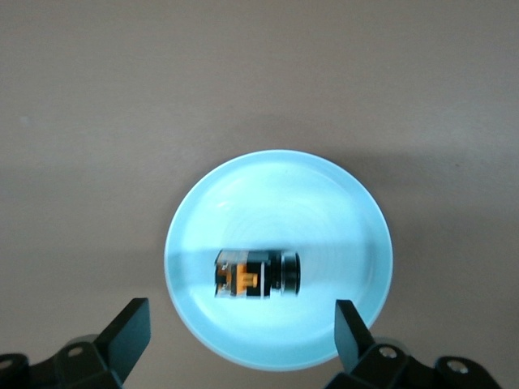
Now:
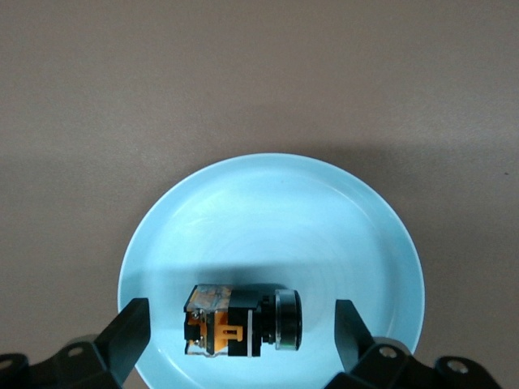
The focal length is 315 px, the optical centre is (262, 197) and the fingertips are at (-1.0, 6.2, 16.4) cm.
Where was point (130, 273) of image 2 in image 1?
[173, 241]
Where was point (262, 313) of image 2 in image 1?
[271, 266]
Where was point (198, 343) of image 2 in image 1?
[225, 286]
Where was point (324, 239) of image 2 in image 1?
[320, 217]
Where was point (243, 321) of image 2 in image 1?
[257, 272]
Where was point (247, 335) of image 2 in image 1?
[260, 283]
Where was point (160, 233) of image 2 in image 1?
[195, 210]
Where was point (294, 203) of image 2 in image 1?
[296, 188]
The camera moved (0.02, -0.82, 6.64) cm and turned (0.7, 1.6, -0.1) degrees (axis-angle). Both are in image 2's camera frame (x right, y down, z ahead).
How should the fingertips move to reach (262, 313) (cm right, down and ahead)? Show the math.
Match in image 1: (271, 266)
Lens distortion: small
With the camera's turn undone = (271, 266) rotated by (-0.7, -1.6, 0.1) degrees = (262, 270)
Shift in y = 270 - 313 = -43 px
Pixels from centre = 270 - 197 = 73 px
Depth = (focal length * move down - pixels from centre * move ahead) / shift = (315 * (-0.82) - 73 * 6.64) / (-43) = (-258.3 - 484.72) / (-43) = -743.02 / (-43) = 17.3 cm
Right of the camera = (x - centre x) * depth / focal length = (262 - 262) * 17.3 / 315 = 0.0 cm
Down from the camera = (y - centre y) * depth / focal length = (313 - 197) * 17.3 / 315 = 6.4 cm
Offset = (right, down, depth) - fingertips = (0.0, 6.4, 17.3) - (-1.0, 6.2, 16.4) = (1.0, 0.2, 0.9) cm
Between the fingers? maybe
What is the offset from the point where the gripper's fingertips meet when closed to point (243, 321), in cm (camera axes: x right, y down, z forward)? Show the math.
Match in image 1: (257, 272)
Lens distortion: small
With the camera's turn undone = (257, 272) rotated by (-0.7, -1.6, 0.1) degrees = (248, 276)
Shift in y = 276 - 321 = -45 px
Pixels from centre = 276 - 197 = 79 px
Depth = (focal length * move down - pixels from centre * move ahead) / shift = (315 * (-0.82) - 79 * 6.64) / (-45) = (-258.3 - 524.56) / (-45) = -782.86 / (-45) = 17.4 cm
Right of the camera = (x - centre x) * depth / focal length = (243 - 262) * 17.4 / 315 = -1.0 cm
Down from the camera = (y - centre y) * depth / focal length = (321 - 197) * 17.4 / 315 = 6.8 cm
Offset = (right, down, depth) - fingertips = (-1.0, 6.8, 17.4) - (-1.0, 6.2, 16.4) = (0.0, 0.6, 1.0) cm
Between the fingers? maybe
